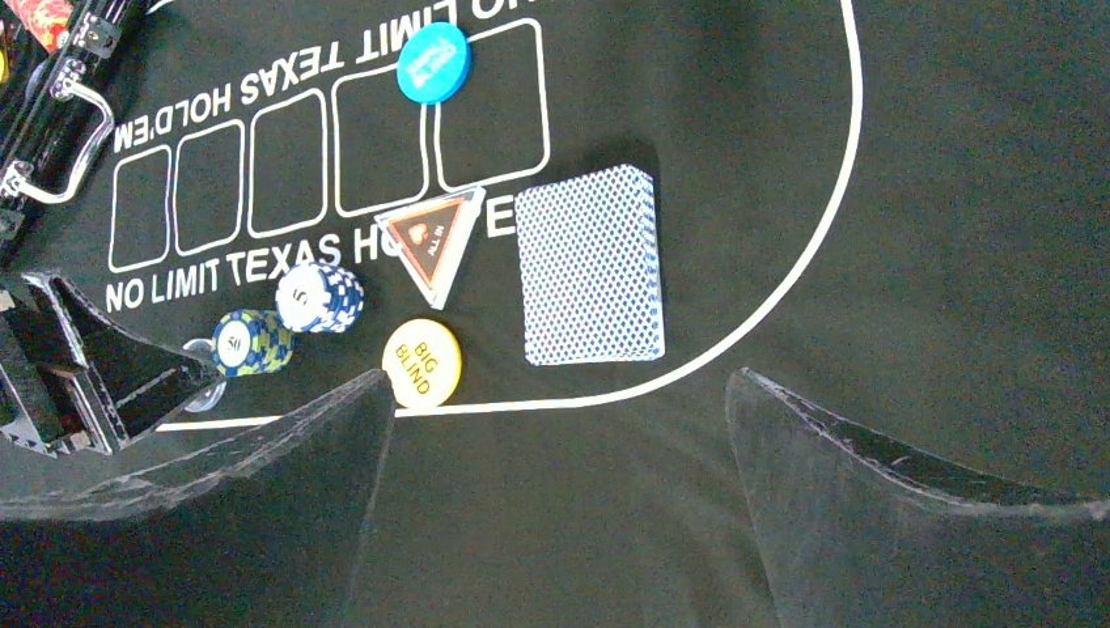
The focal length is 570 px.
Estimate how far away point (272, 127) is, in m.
0.391
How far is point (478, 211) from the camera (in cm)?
31.6
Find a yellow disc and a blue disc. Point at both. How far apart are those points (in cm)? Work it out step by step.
Yellow disc: at (422, 359), depth: about 31.6 cm
Blue disc: at (433, 64), depth: about 33.5 cm
Gap in the image plane: about 17.5 cm
Depth gap = 33.5 - 31.6 = 1.9 cm
Distance = sqrt(gap in the image plane^2 + depth gap^2) = sqrt(17.5^2 + 1.9^2) = 17.6 cm
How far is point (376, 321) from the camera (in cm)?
33.7
